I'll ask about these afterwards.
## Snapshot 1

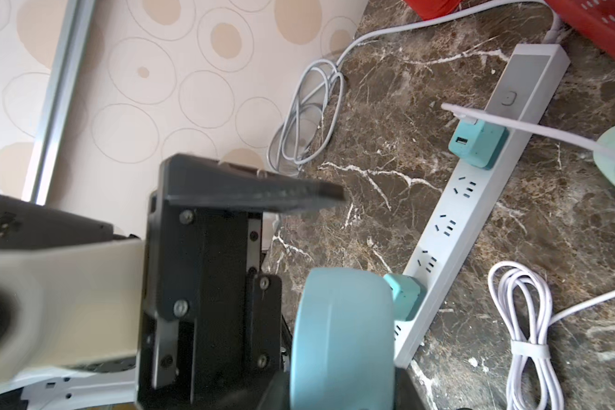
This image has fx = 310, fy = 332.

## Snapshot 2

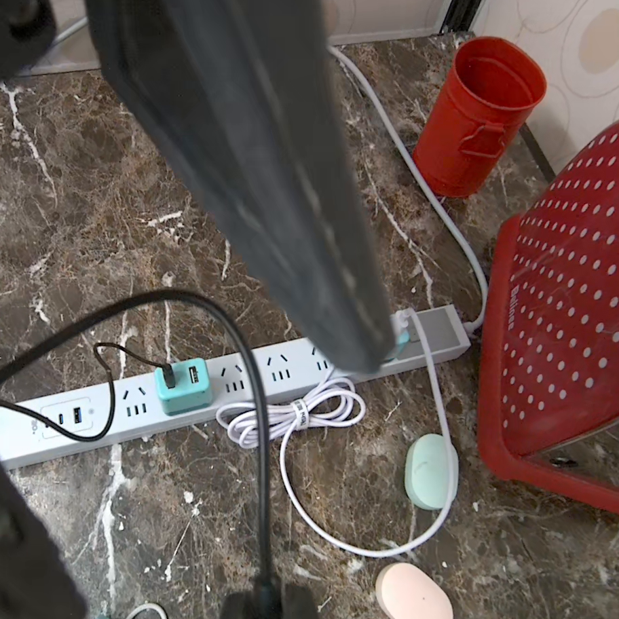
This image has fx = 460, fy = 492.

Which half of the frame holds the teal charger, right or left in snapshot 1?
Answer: right
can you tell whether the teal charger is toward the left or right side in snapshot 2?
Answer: left
